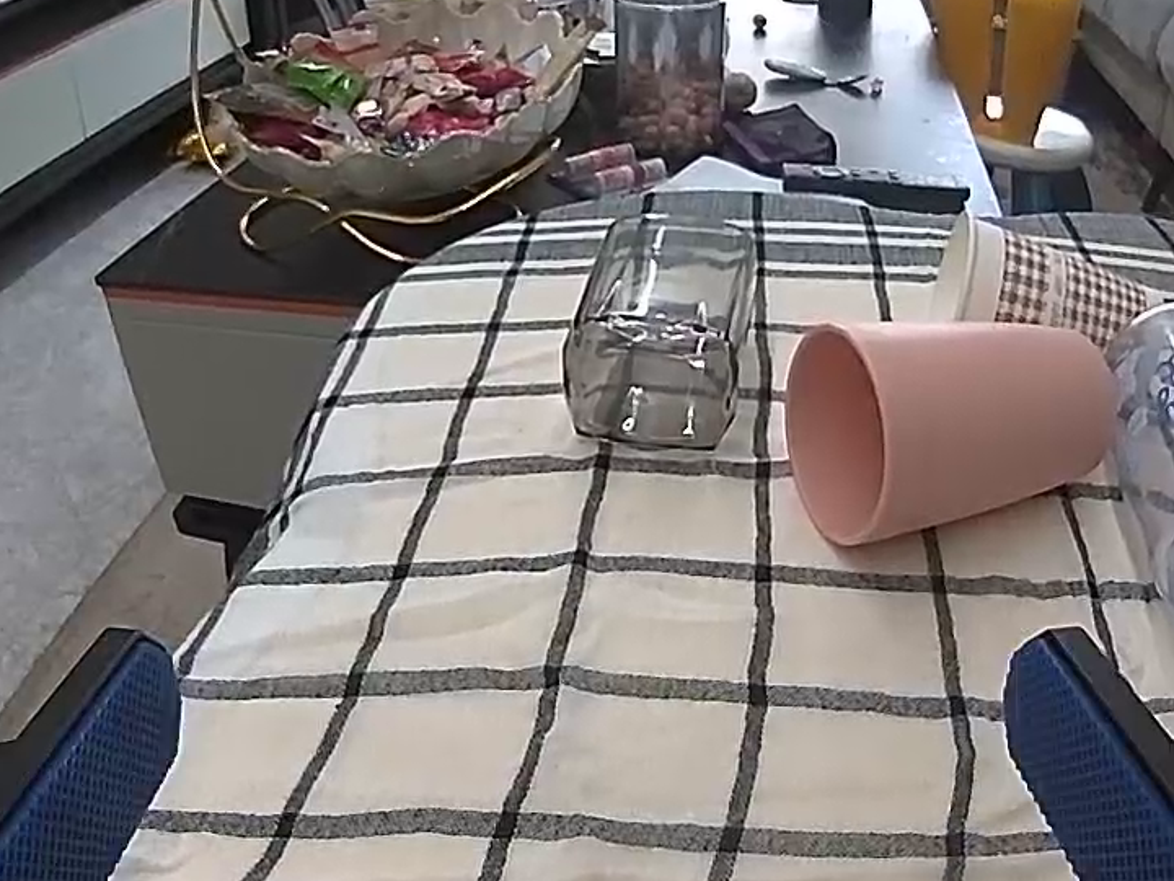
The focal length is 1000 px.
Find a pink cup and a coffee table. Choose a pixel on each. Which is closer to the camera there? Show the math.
Pink cup: pixel (940, 425), depth ≈ 30.0 cm
Coffee table: pixel (866, 95), depth ≈ 103.9 cm
Depths: 30.0 < 103.9
Answer: pink cup
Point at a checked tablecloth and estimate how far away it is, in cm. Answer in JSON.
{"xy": [605, 878], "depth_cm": 23.0}
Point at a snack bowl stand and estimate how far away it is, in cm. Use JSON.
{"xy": [410, 111], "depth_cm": 72.3}
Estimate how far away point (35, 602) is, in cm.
96.7
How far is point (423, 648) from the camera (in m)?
0.299
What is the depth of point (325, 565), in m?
0.330
